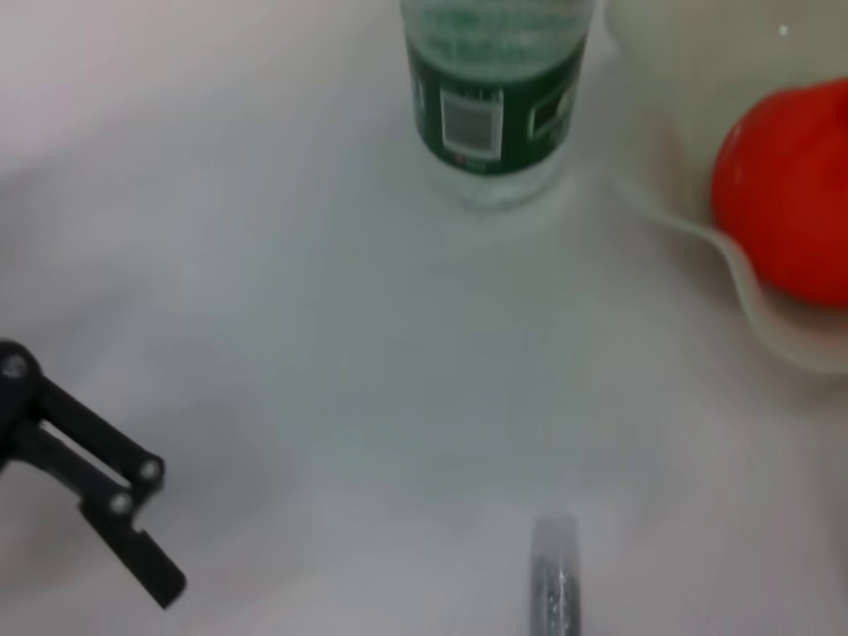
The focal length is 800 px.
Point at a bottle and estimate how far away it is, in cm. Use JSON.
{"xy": [497, 93], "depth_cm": 25.1}
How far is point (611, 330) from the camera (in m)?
0.30
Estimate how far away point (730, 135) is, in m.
0.28
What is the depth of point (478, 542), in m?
0.28
